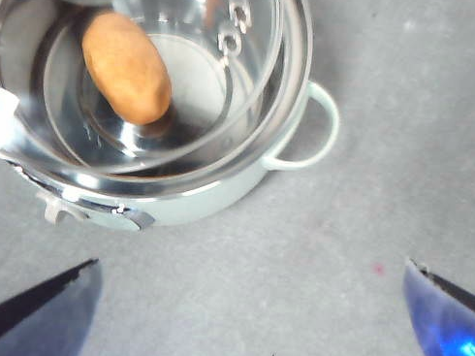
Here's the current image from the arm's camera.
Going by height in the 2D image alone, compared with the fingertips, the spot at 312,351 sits lower.
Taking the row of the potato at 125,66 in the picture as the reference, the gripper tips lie below it.
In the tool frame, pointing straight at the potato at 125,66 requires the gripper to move up.
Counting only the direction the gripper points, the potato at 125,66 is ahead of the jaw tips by 219 mm.
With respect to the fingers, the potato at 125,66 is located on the left.
